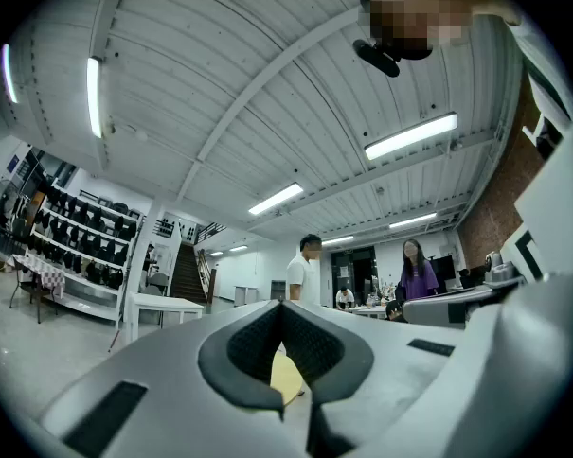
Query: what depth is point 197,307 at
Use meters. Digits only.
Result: 1.452
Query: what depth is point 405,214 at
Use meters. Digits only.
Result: 3.338
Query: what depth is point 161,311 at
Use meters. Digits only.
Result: 2.086
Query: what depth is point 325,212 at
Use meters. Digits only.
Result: 3.664
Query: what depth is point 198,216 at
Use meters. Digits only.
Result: 3.309
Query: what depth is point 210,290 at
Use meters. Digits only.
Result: 4.680
